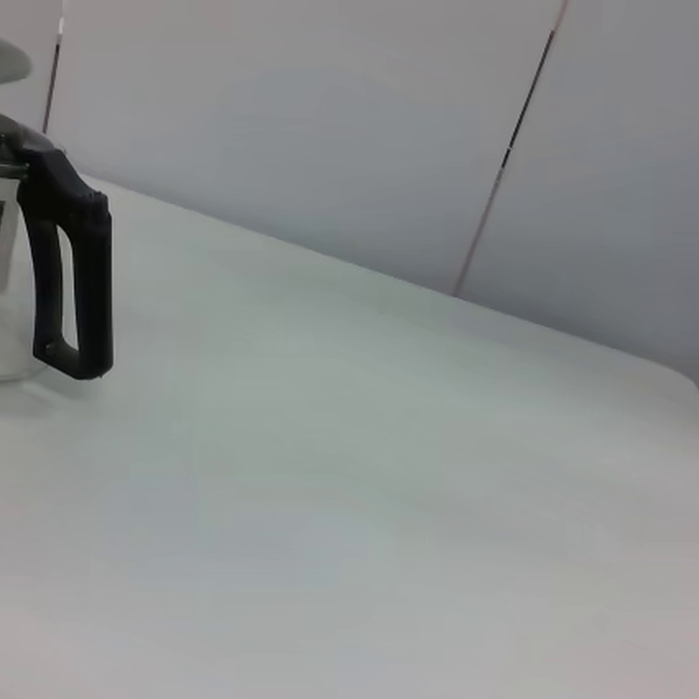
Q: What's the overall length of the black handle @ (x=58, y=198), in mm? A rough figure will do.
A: 108 mm or so.
